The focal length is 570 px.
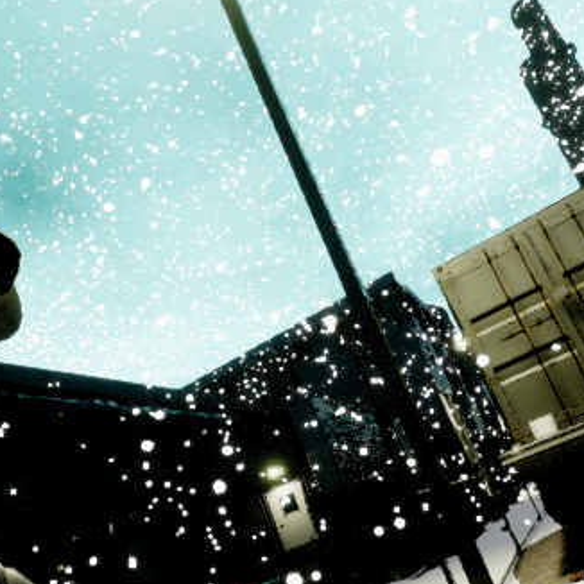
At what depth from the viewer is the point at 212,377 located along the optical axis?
4153cm

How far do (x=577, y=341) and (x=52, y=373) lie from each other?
62.4ft

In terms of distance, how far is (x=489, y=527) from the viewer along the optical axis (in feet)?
58.6

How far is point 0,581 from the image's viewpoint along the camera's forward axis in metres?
2.65

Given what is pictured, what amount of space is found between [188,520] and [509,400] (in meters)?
18.5

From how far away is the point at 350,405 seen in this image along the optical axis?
24787 mm

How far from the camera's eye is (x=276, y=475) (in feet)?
69.2

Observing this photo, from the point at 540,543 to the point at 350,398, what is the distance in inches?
1123

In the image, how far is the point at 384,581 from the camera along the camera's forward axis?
12.8 m

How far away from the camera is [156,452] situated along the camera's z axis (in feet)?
80.5

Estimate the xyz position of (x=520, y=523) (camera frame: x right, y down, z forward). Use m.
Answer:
(6.47, 6.61, 15.12)

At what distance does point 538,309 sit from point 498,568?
4671 millimetres

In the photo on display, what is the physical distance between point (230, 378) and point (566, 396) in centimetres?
3662

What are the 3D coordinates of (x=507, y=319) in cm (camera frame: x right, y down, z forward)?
(280, 42, 741)

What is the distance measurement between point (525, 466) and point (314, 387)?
1292 inches

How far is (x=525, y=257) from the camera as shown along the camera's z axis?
7.50 m

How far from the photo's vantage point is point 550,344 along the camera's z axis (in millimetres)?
7088

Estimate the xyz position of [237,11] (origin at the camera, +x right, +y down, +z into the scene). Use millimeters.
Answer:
(-663, -3351, 7922)
